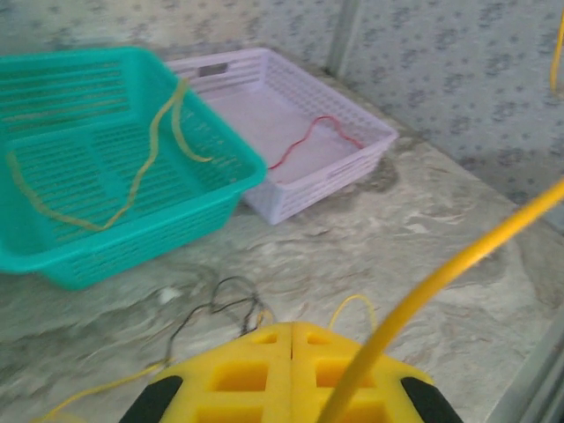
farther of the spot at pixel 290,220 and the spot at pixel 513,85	the spot at pixel 513,85
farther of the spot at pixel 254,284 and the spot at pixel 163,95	the spot at pixel 163,95
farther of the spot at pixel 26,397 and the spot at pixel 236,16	the spot at pixel 236,16
